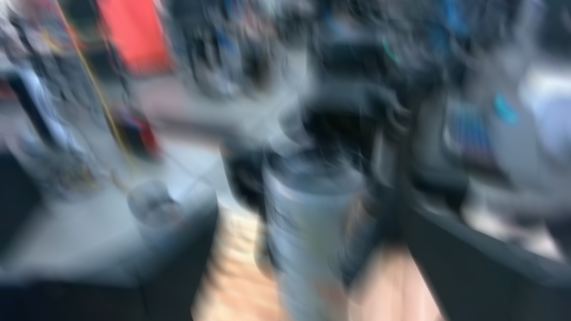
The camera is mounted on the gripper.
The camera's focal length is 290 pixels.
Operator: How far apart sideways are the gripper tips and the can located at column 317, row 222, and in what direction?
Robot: right: 0.5 centimeters
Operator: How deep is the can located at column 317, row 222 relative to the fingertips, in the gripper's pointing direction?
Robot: ~3.2 centimeters
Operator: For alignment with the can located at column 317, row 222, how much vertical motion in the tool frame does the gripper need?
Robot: down: 2.3 centimeters
